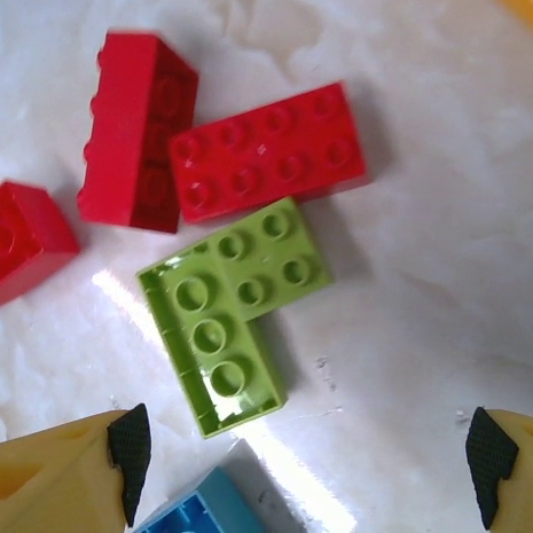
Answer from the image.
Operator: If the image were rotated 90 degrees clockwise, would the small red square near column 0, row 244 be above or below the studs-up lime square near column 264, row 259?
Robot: above
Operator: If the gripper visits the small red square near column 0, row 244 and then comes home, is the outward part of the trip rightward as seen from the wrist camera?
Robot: no
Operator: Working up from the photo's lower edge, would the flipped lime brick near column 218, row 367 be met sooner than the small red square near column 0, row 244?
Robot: yes
